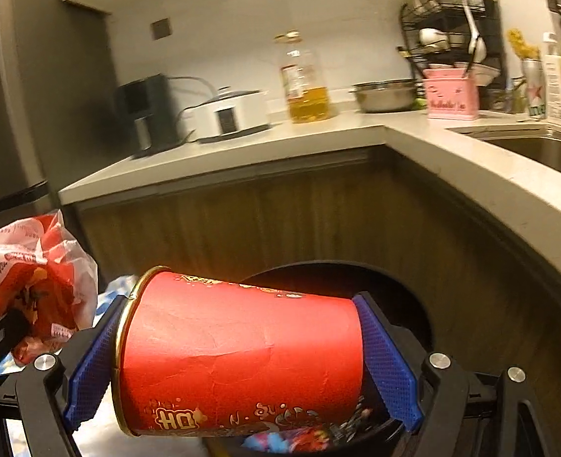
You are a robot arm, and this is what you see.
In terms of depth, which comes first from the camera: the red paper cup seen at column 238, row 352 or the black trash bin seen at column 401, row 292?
red paper cup

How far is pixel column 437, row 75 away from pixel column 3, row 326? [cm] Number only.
92.9

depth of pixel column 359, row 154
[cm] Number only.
74.6

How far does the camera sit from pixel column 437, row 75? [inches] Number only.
26.4

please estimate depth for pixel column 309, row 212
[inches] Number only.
32.1

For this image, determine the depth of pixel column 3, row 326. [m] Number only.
0.107

